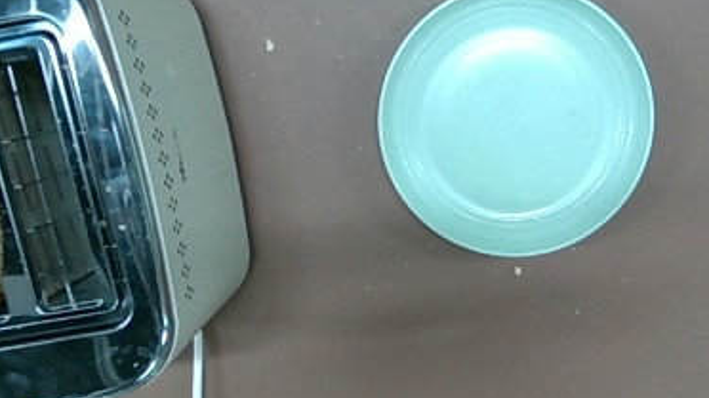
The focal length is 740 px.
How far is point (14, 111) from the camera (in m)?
0.404
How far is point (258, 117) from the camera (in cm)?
55.3
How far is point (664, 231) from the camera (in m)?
0.567
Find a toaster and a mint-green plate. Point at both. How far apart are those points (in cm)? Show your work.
Toaster: at (71, 67), depth ≈ 36.7 cm
Mint-green plate: at (517, 101), depth ≈ 54.4 cm
Offset in the image plane ≈ 24.0 cm
Depth offset = 54.4 - 36.7 = 17.7 cm
Total distance = √(offset in the image plane² + depth offset²) = √(24.0² + 17.7²) = 29.8 cm
